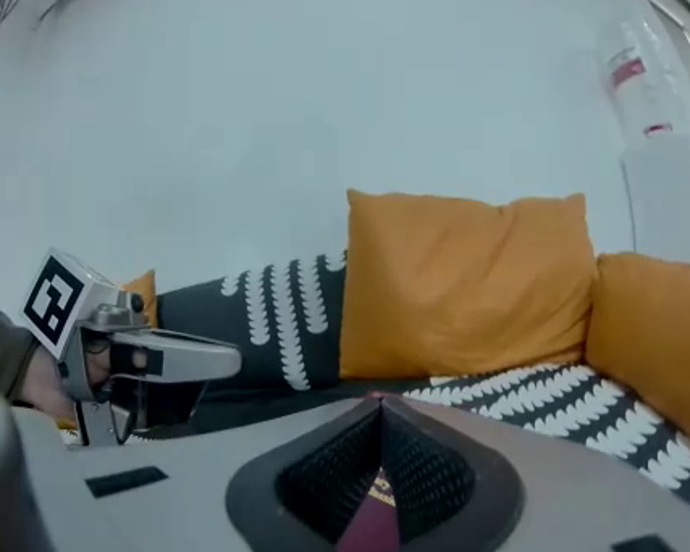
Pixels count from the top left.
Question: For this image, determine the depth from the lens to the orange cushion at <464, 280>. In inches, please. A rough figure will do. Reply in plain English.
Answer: Measured from the camera, the orange cushion at <464, 280> is 15 inches away.

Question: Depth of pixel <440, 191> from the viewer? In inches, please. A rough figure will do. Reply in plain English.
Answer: Pixel <440, 191> sits 23 inches from the camera.

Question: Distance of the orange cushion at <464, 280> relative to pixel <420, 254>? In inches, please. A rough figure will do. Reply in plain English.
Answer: Taking depth into account, pixel <420, 254> and the orange cushion at <464, 280> are 4 inches apart.

